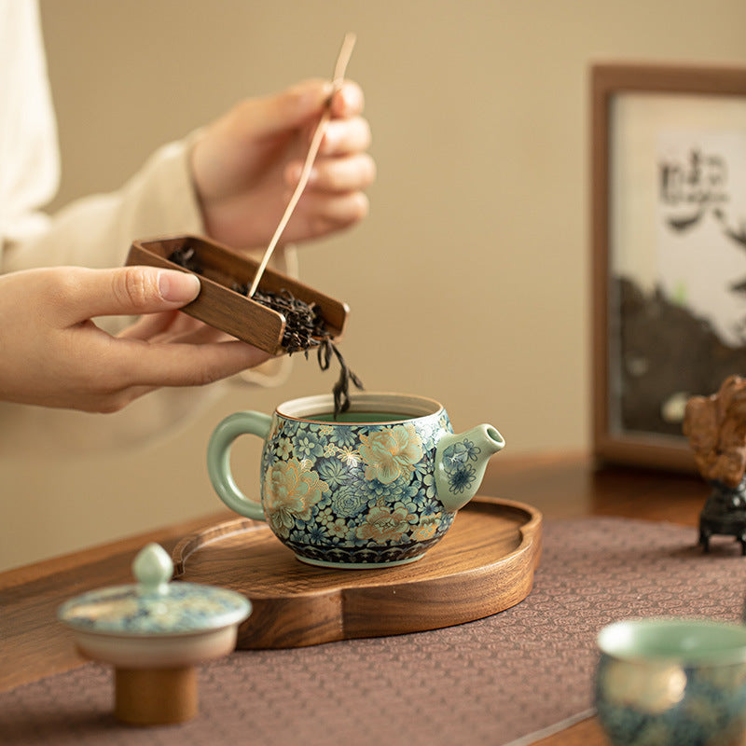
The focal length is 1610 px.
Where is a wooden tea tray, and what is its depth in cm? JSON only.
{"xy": [369, 595], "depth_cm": 66.0}
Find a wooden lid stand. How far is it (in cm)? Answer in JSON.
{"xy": [155, 696], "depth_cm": 58.1}
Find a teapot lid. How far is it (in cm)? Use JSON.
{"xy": [154, 603], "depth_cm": 56.2}
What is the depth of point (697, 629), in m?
0.559
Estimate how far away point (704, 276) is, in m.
0.965
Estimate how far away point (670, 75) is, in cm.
96.7
